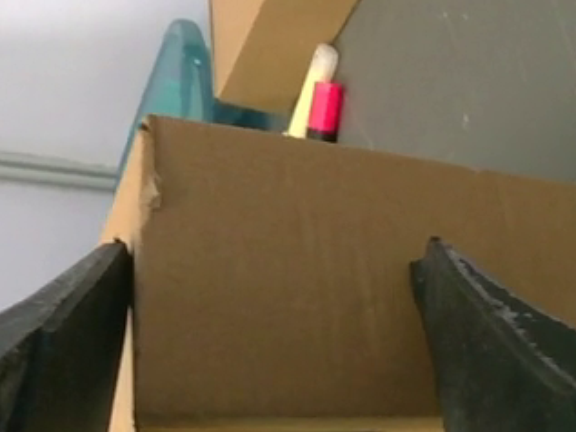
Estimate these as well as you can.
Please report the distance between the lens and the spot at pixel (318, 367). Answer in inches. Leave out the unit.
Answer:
5.2
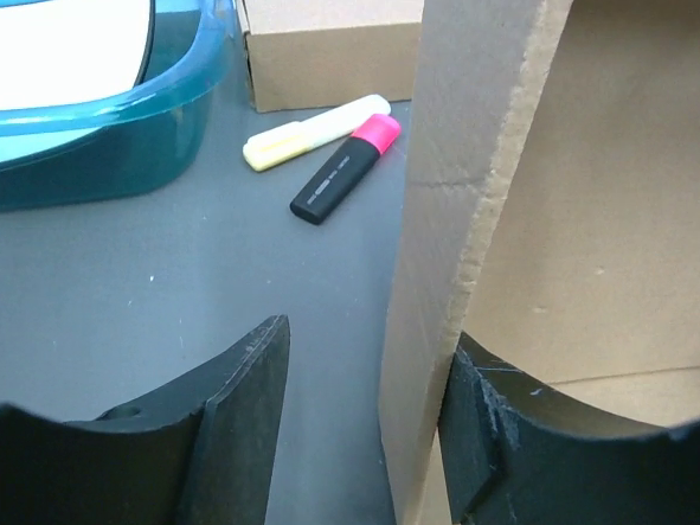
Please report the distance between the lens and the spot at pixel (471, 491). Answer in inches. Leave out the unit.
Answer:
3.5
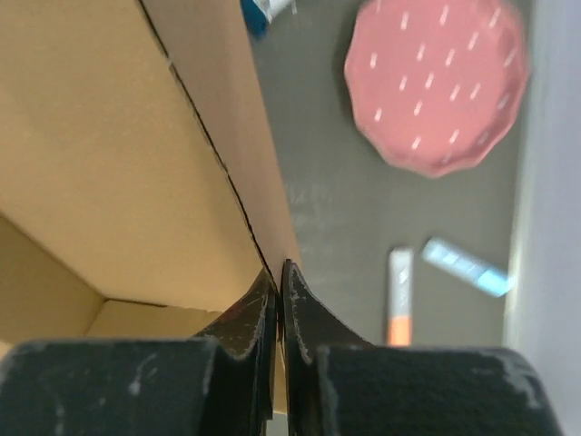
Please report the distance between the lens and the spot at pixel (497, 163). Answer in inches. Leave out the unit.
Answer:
15.8
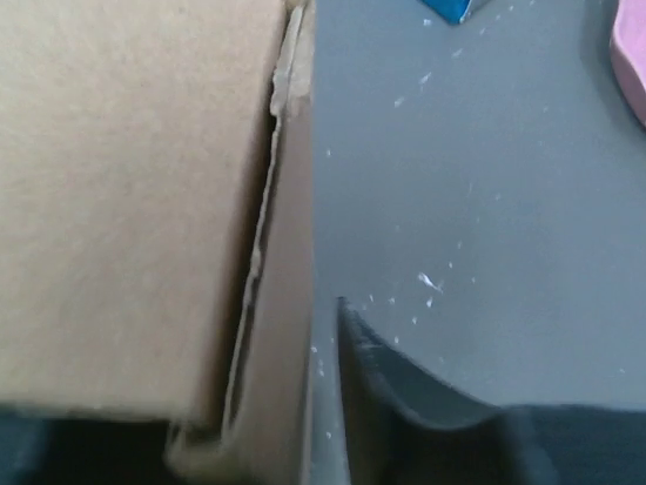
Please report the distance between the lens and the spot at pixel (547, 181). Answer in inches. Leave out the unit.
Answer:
9.7
